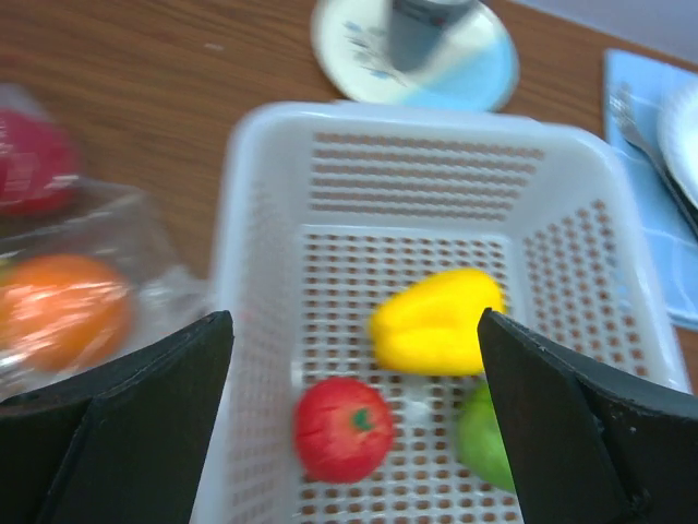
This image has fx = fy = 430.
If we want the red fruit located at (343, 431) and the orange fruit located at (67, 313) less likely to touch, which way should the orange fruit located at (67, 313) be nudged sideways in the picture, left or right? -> left
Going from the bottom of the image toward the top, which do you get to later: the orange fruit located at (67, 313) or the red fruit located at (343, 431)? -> the orange fruit
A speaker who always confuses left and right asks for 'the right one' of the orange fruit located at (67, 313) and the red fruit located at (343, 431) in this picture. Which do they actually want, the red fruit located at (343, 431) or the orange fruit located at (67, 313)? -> the orange fruit
